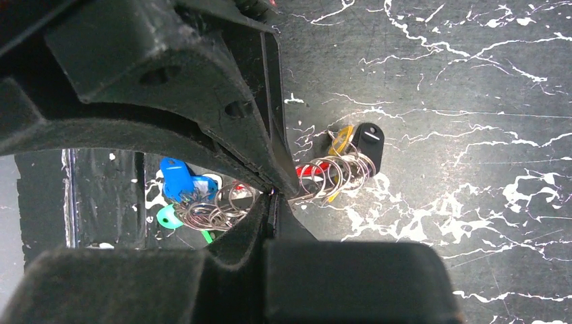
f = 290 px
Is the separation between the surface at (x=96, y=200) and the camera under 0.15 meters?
No.
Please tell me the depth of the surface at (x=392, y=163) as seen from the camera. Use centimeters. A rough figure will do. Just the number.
24
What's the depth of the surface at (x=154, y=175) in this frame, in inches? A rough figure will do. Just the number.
10
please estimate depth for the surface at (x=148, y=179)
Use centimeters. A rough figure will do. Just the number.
26
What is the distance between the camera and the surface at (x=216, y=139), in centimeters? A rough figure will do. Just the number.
10
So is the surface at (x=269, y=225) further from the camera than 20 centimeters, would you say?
No.
